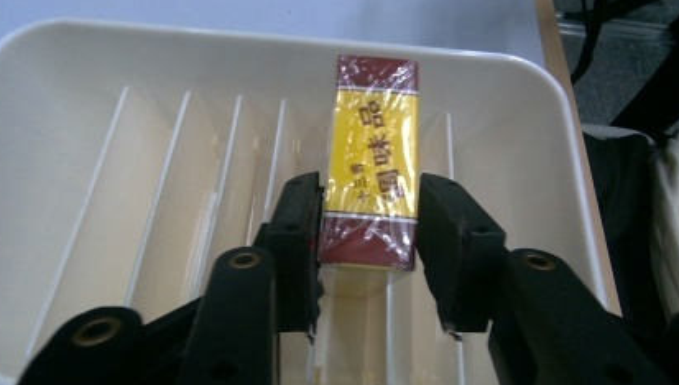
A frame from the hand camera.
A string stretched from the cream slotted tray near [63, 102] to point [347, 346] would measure 0.18m.
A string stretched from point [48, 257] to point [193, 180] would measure 0.07m.
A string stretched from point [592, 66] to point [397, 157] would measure 1.33m.
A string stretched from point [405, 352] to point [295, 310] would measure 0.13m.
